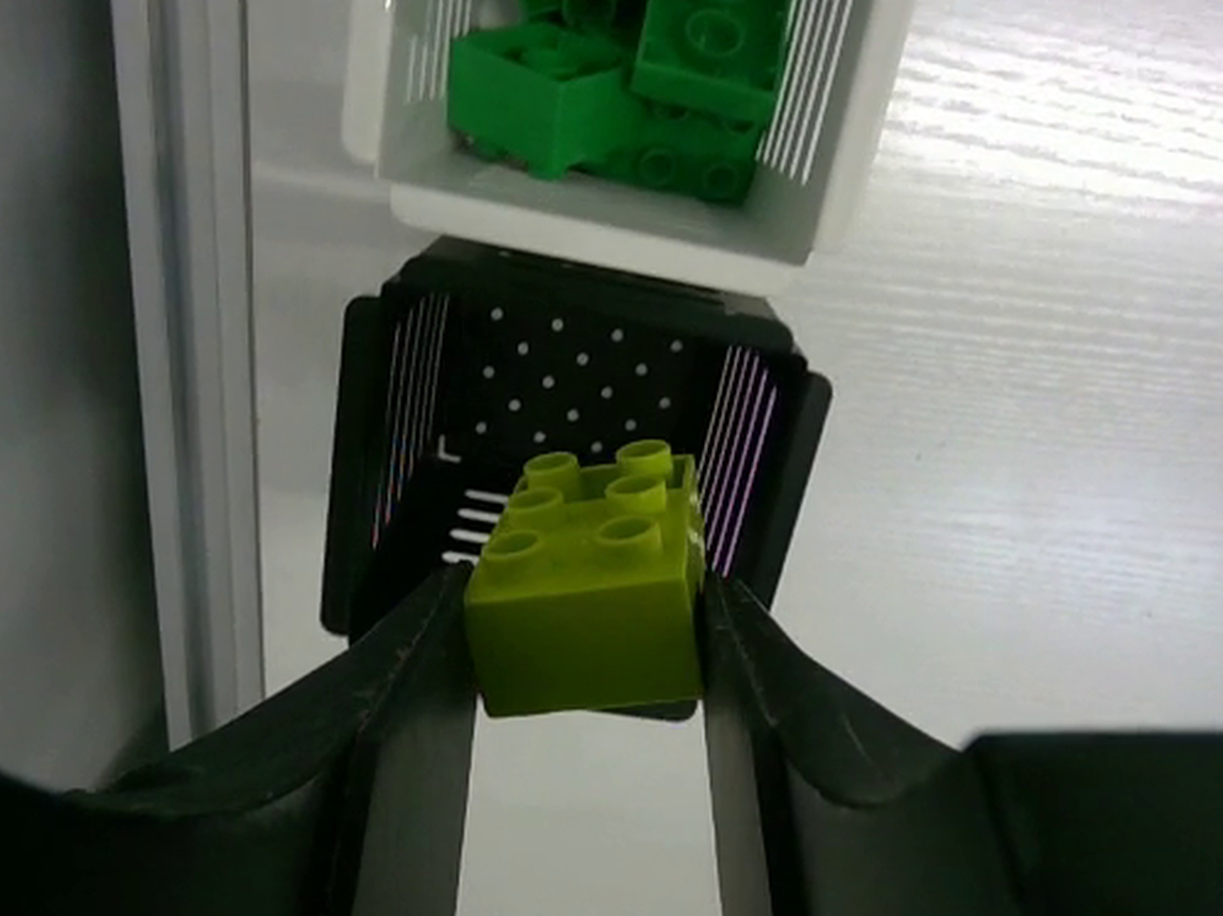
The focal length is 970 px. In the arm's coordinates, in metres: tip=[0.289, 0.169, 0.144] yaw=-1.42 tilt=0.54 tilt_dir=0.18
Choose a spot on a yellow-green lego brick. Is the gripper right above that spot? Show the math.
Yellow-green lego brick: at (580, 622)
Where the gripper would land: (592, 594)
Offset right in the picture ≈ 0.000 m
Offset up in the picture ≈ 0.004 m
Picture right, in the arm's axes = (cos(yaw), sin(yaw)) = (cos(-1.42), sin(-1.42)) = (0.150, -0.989)
Picture up, in the arm's axes = (-sin(yaw), cos(yaw)) = (0.989, 0.150)
Move = offset right × picture right + offset up × picture up = 0.000 × (0.150, -0.989) + 0.004 × (0.989, 0.150) = (0.004, 0.001) m
Target = tip + move = (0.289, 0.169) + (0.004, 0.001) = (0.293, 0.170) m
Length of the move = √(0.004² + 0.001²) = 0.004 m
Lined up (within 0.02 m)? 0.004 < 0.02, so yes
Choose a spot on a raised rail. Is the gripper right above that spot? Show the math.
Raised rail: at (185, 254)
Where the gripper would land: (592, 594)
Offset right in the picture ≈ -0.139 m
Offset up in the picture ≈ 0.033 m
Picture right, in the arm's axes = (cos(yaw), sin(yaw)) = (cos(-1.42), sin(-1.42)) = (0.150, -0.989)
Picture up, in the arm's axes = (-sin(yaw), cos(yaw)) = (0.989, 0.150)
Move = offset right × picture right + offset up × picture up = -0.139 × (0.150, -0.989) + 0.033 × (0.989, 0.150) = (0.012, 0.142) m
Target = tip + move = (0.289, 0.169) + (0.012, 0.142) = (0.301, 0.311) m
Length of the move = √(0.012² + 0.142²) = 0.143 m
Lined up (within 0.02 m)? 0.143 ≥ 0.02, so no
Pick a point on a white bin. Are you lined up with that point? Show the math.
White bin: at (394, 131)
Where the gripper would land: (592, 594)
Offset right in the picture ≈ -0.034 m
Offset up in the picture ≈ 0.068 m
Picture right, in the arm's axes = (cos(yaw), sin(yaw)) = (cos(-1.42), sin(-1.42)) = (0.150, -0.989)
Picture up, in the arm's axes = (-sin(yaw), cos(yaw)) = (0.989, 0.150)
Move = offset right × picture right + offset up × picture up = -0.034 × (0.150, -0.989) + 0.068 × (0.989, 0.150) = (0.062, 0.044) m
Target = tip + move = (0.289, 0.169) + (0.062, 0.044) = (0.351, 0.213) m
Length of the move = √(0.062² + 0.044²) = 0.076 m
Lined up (within 0.02 m)? 0.076 ≥ 0.02, so no
